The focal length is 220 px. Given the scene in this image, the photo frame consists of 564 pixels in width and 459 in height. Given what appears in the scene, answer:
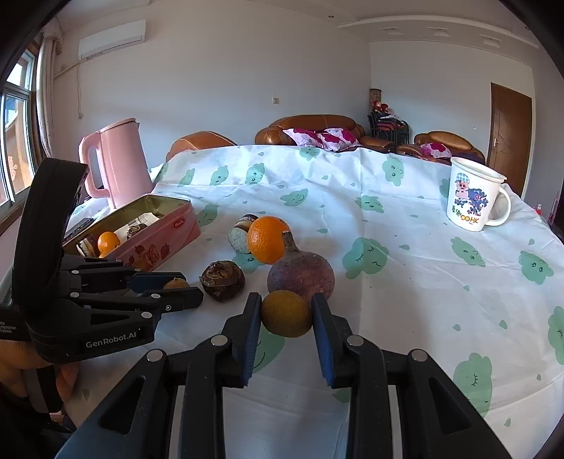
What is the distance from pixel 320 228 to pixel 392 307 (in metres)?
0.141

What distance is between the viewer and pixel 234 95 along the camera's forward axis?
2.205 m

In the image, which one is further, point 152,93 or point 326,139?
point 326,139

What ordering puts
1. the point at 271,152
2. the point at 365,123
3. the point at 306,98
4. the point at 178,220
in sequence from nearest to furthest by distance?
the point at 178,220 → the point at 271,152 → the point at 306,98 → the point at 365,123

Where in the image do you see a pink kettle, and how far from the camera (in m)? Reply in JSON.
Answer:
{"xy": [117, 164], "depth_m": 0.384}

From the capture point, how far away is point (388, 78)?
308.6 cm

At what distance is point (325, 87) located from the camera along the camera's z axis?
289.8 centimetres

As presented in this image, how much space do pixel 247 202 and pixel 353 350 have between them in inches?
12.17

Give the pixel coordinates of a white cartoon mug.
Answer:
(472, 194)

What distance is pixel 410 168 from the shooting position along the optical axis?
1.139ft

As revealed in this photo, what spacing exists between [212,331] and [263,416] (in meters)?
0.078

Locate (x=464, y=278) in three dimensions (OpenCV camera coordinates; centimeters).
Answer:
(19.1, 3.8, 16.9)

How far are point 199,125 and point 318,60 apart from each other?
2.279 meters

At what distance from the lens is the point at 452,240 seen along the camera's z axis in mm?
228

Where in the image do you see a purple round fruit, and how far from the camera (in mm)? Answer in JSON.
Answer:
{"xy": [301, 273], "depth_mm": 143}

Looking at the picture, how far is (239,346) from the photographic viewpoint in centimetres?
7.5

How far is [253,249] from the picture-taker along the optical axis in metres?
0.204

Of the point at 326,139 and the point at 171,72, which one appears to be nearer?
the point at 171,72

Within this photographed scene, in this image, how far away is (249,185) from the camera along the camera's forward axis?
0.415 metres

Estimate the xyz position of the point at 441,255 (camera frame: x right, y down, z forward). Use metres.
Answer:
(0.182, 0.014, 0.204)
